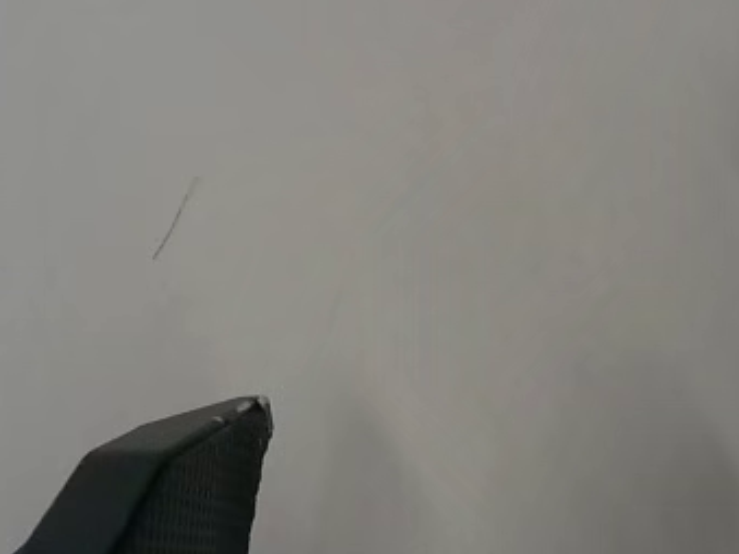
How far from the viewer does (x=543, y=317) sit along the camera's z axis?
13.0 centimetres

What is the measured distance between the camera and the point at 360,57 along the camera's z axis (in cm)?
15.1

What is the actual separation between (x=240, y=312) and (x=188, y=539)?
6.3cm

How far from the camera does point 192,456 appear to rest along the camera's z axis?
0.081 m

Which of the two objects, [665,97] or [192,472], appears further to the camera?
[665,97]

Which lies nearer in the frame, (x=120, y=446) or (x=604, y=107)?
(x=120, y=446)

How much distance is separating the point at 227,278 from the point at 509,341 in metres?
0.046

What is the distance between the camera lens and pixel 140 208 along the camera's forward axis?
0.484 ft

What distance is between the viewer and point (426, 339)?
13.2cm

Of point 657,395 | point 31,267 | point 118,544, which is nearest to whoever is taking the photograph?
point 118,544

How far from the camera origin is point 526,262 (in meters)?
0.134

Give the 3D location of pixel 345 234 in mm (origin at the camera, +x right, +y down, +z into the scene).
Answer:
(-4, -7, 140)

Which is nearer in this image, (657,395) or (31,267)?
(657,395)

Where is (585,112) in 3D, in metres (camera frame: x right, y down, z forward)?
(0.036, -0.027, 0.141)

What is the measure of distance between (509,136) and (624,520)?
0.065 metres

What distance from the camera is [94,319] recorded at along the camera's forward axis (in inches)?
5.57

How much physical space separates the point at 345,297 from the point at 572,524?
1.94 inches

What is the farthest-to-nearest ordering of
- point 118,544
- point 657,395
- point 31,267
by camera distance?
point 31,267
point 657,395
point 118,544

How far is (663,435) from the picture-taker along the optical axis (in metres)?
0.120

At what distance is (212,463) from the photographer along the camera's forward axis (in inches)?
3.39

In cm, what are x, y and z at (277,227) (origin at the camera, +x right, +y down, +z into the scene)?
(-1.4, -0.8, 14.2)

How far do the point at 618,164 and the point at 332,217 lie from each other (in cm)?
4.7
